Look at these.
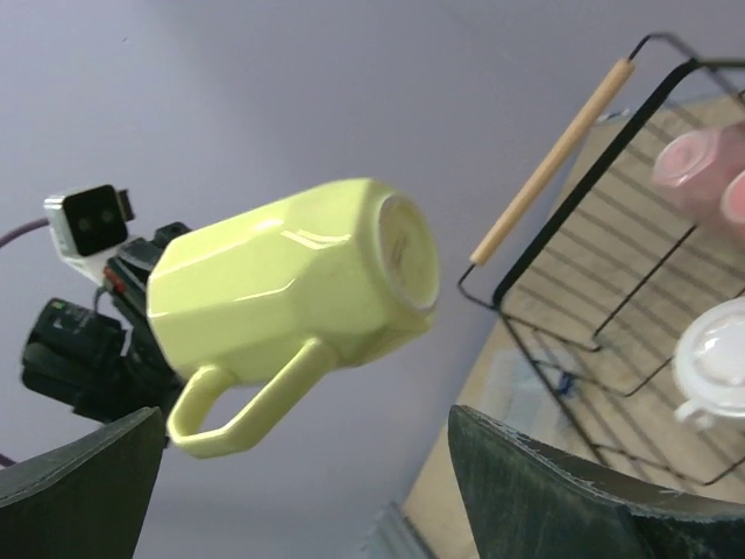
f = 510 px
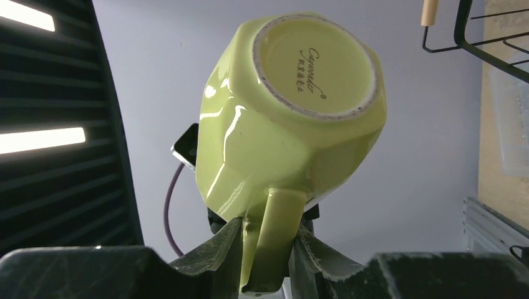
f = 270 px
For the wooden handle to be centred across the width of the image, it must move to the left.
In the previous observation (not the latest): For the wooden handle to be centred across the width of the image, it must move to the left.
